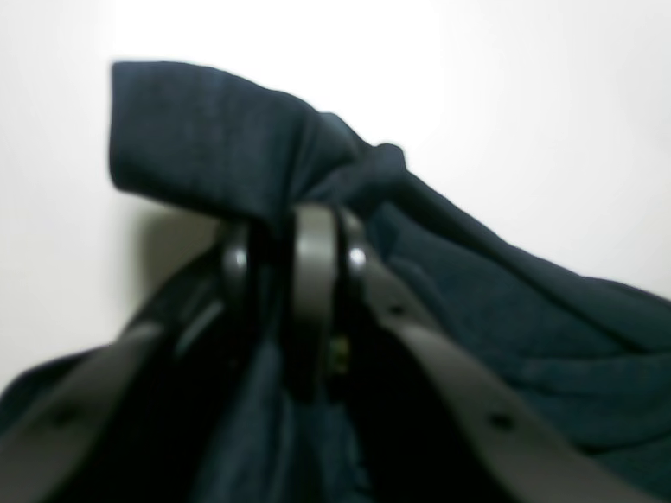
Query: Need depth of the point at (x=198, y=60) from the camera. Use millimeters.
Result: About 210 mm from the camera.
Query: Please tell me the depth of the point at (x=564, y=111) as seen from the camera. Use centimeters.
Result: Depth: 26.7 cm.
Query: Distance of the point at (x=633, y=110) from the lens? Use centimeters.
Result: About 28.1 cm from the camera.
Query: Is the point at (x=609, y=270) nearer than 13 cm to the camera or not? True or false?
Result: False
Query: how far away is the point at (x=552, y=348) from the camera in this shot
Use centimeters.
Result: That's 22.0 cm.
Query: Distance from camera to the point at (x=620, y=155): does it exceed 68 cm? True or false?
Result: False
